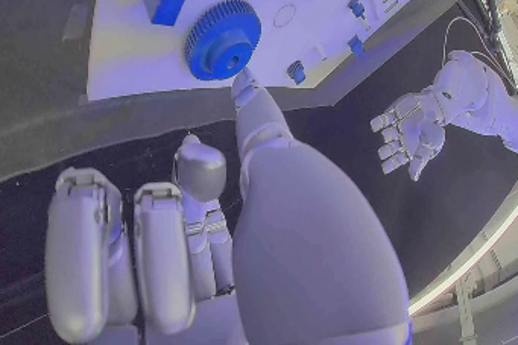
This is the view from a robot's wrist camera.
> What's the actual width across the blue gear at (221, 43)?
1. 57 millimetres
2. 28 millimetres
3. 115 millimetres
1. 57 millimetres
